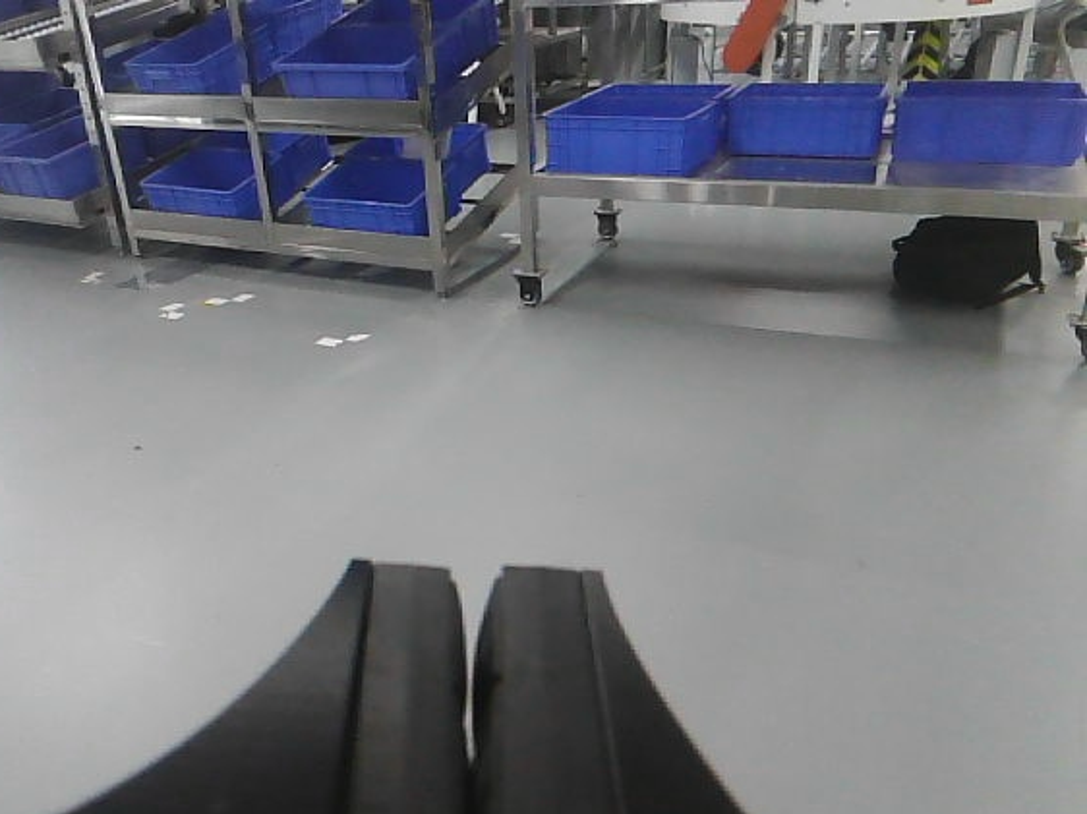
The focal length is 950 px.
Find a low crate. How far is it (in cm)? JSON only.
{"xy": [788, 120], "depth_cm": 260.7}
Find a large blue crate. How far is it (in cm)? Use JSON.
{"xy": [952, 120], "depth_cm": 244.6}
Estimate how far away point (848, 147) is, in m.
2.569
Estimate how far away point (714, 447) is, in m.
1.928
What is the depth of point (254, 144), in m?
2.908
